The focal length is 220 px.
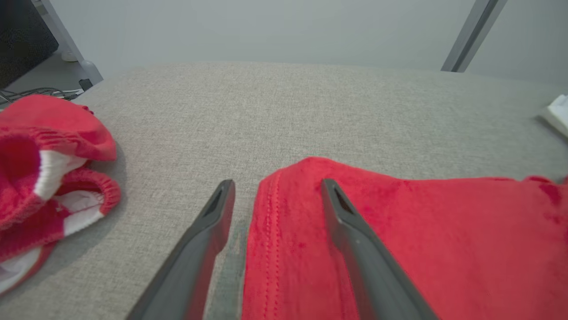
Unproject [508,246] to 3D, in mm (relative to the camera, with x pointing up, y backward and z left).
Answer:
(-40, -108, -118)

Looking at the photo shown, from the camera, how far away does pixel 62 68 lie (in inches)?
41.21

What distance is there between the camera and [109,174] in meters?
0.156

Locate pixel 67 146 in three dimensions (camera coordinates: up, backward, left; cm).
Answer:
(1.2, -10.0, 10.5)

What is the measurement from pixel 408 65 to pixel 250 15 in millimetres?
390

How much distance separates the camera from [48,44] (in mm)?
1132

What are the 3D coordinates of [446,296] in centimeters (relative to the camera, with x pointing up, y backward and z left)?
(-5.9, -9.7, -7.6)

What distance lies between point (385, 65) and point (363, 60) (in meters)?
0.057

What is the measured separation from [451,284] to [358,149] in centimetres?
9.7

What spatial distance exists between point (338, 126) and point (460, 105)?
0.419 feet

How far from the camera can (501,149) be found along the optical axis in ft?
0.528

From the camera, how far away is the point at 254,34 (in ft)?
1.646

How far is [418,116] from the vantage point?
0.189 meters

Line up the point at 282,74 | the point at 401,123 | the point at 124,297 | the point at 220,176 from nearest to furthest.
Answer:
1. the point at 124,297
2. the point at 220,176
3. the point at 401,123
4. the point at 282,74

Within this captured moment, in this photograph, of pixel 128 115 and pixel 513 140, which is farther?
pixel 128 115

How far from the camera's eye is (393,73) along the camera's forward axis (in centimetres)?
25.8

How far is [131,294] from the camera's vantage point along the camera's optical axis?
10.5 cm

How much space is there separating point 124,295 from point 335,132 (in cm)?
17.0

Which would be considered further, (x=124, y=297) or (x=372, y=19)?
(x=372, y=19)

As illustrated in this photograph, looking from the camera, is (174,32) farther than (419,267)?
Yes

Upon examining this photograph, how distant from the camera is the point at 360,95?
217mm

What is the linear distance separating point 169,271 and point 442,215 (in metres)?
0.136

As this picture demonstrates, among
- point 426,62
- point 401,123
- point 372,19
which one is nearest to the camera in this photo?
point 401,123
